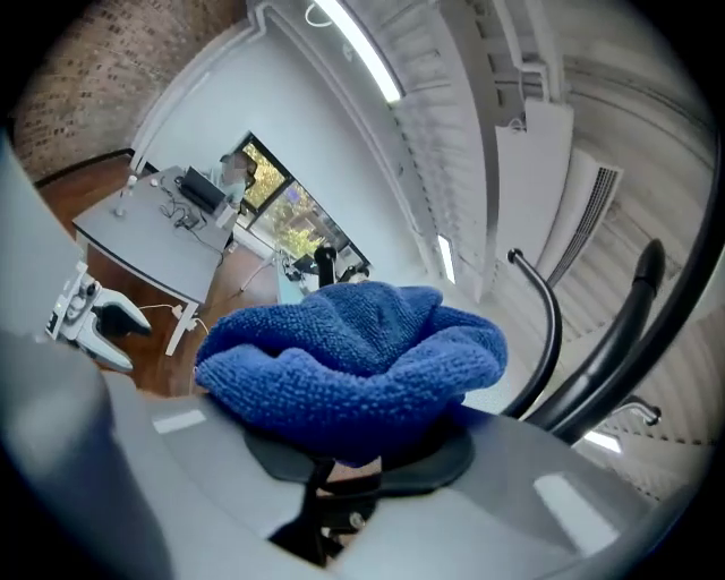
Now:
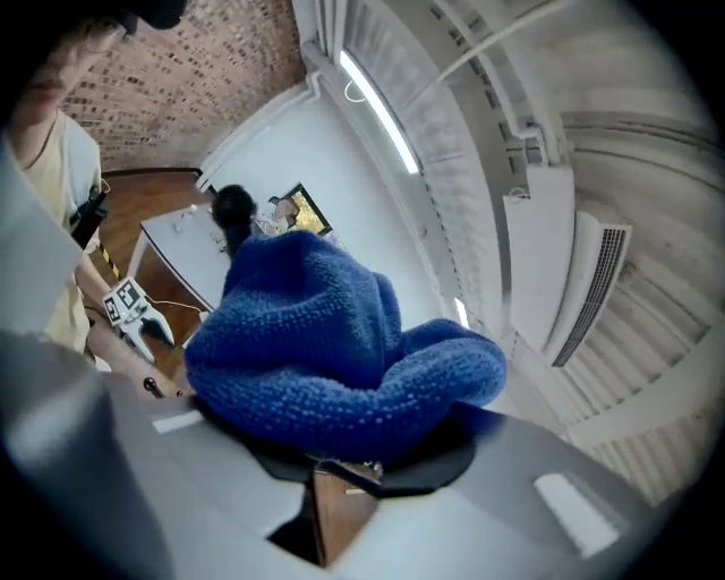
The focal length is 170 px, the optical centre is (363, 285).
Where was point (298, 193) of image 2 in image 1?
[249, 144]
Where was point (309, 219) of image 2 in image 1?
[263, 172]
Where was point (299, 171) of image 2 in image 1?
[249, 120]
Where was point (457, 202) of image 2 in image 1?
[432, 135]
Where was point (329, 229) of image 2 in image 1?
[290, 180]
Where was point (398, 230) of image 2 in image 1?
[368, 171]
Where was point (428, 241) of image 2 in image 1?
[404, 180]
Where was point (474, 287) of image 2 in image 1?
[450, 224]
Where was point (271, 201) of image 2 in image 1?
[222, 160]
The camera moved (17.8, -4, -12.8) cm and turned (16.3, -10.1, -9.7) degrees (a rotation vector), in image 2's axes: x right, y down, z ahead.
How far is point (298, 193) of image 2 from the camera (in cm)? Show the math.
Match in image 1: (249, 144)
Lens distortion: too large to triangulate
Depth ≈ 252.8 cm
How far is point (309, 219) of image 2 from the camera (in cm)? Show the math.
Match in image 1: (263, 172)
Lens distortion: too large to triangulate
Depth ≈ 291.8 cm
